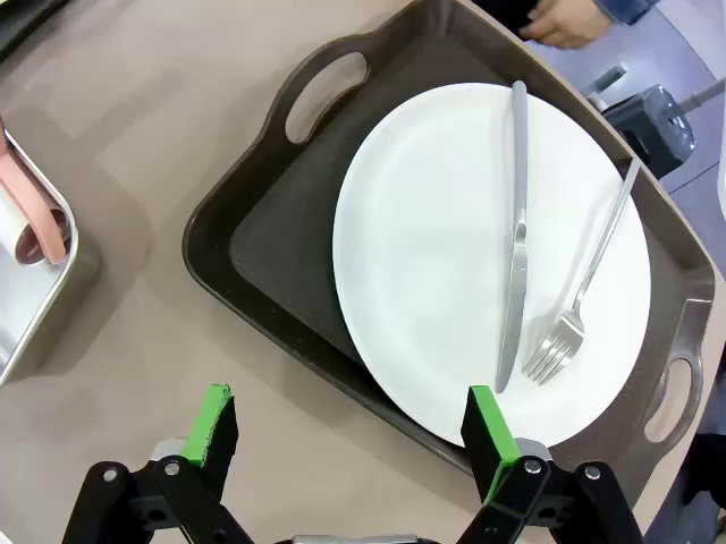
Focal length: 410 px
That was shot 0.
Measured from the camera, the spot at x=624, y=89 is 1.43 m away.
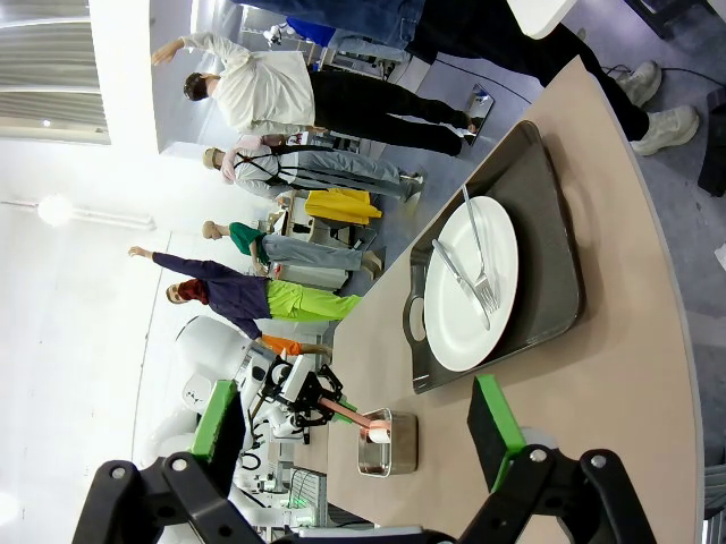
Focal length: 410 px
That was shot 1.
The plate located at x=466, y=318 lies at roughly 0.60 m from the camera.
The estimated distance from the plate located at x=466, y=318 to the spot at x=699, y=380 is 0.83 m.
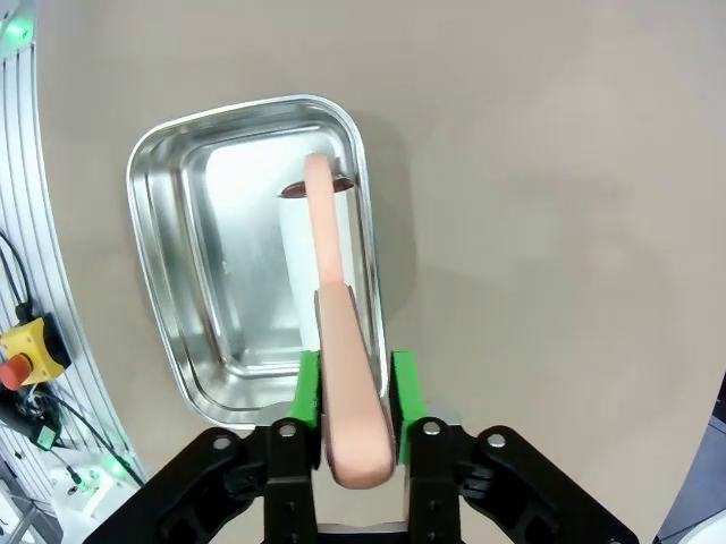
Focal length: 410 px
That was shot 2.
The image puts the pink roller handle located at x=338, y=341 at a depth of 0.14 m.
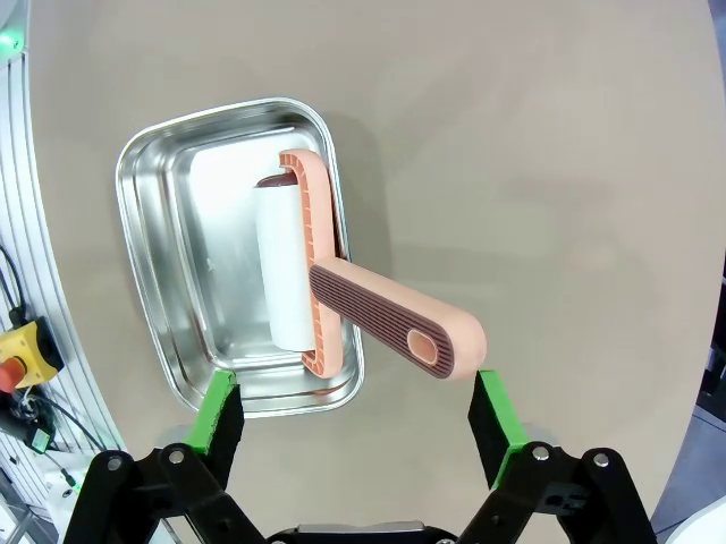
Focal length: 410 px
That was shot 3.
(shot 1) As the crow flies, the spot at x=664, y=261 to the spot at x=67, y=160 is 5.33 m.
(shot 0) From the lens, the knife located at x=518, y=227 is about 0.26 m away.
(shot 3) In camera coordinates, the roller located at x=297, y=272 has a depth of 0.23 m.
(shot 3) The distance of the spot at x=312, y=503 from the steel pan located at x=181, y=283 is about 0.24 m.
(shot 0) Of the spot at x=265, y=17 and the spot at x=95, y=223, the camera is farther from the spot at x=265, y=17.
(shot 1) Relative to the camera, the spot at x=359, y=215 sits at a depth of 3.64 m.
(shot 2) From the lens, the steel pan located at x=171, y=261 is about 0.23 m away.
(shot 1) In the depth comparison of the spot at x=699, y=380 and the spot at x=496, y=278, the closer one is the spot at x=496, y=278.
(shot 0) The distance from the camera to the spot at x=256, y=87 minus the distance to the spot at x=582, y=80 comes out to -1.12 m.
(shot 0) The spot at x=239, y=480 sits 0.22 m from the camera.
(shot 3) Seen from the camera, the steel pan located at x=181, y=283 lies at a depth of 0.27 m.
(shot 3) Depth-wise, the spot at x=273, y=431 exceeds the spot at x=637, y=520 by 0.26 m.
